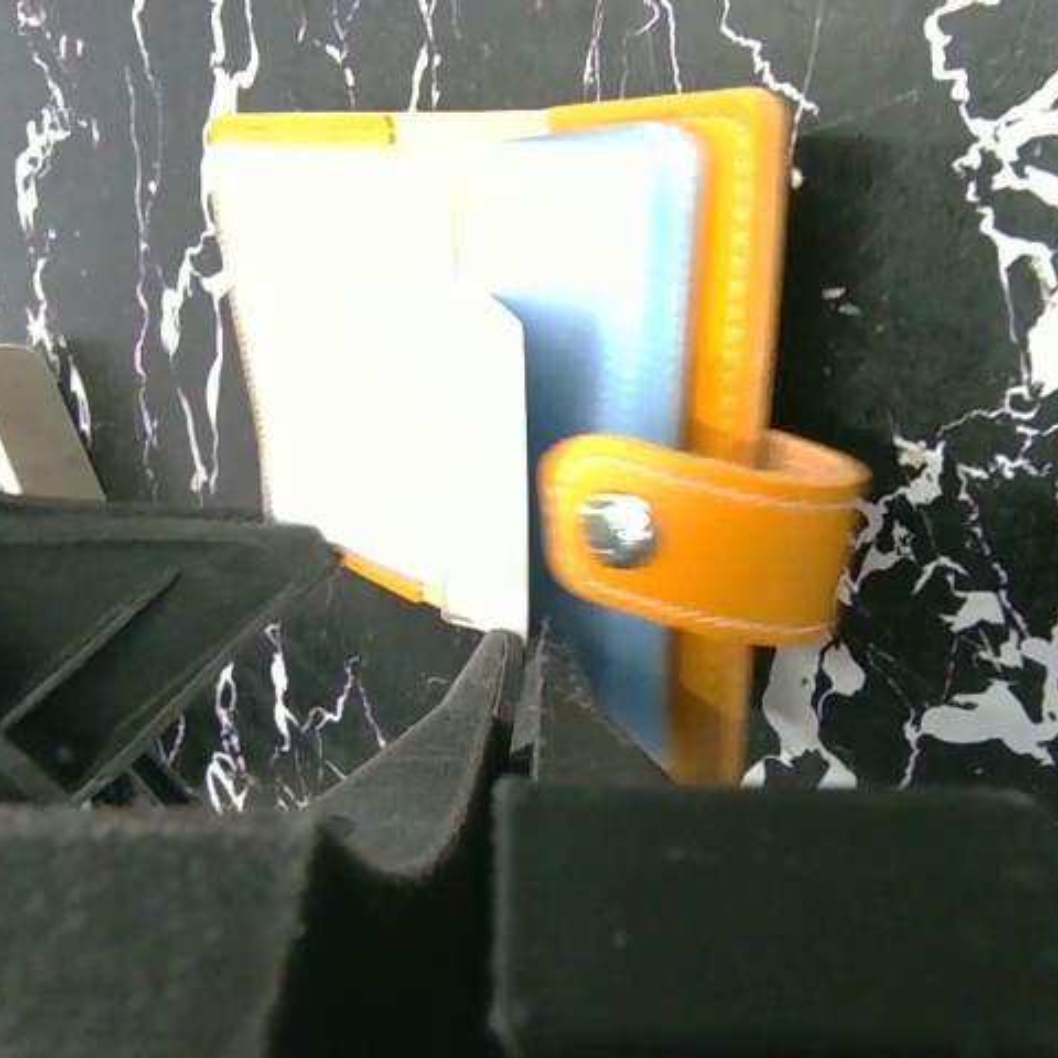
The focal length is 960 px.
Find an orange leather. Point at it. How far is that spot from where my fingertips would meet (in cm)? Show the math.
Where the fingertips would meet: pixel (524, 652), depth ≈ 14.9 cm
Orange leather: pixel (750, 523), depth ≈ 12.5 cm
Forward = object depth - fingertip depth = 12.5 - 14.9 = -2.4 cm
Right of the fingertips ≈ 3.1 cm
Down from the fingertips ≈ -2.0 cm
Distance = sqrt(forward^2 + right^2 + down^2) = sqrt((-2.4)^2 + 3.1^2 + (-2.0)^2) = 4.4 cm
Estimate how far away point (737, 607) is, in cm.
12.8
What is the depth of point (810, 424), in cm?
14.9
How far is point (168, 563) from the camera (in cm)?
20.8
